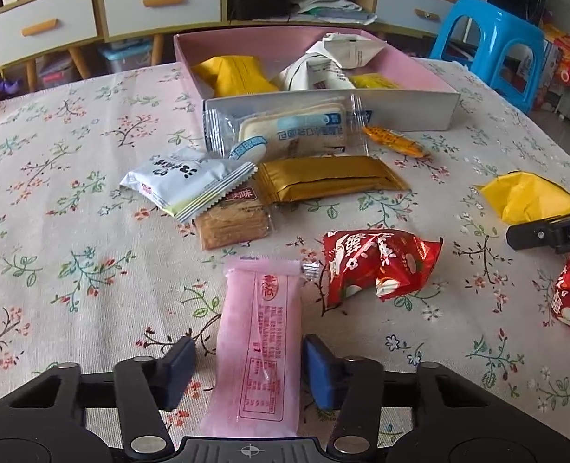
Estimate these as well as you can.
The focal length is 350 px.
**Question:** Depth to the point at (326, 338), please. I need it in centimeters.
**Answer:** 17.0 cm

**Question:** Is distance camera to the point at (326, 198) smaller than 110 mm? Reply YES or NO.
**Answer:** NO

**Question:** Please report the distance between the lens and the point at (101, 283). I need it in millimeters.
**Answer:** 178 mm

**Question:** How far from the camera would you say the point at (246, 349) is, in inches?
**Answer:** 5.2 in

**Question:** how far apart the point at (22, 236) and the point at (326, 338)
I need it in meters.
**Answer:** 0.214 m

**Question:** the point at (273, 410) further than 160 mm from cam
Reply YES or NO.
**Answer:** NO

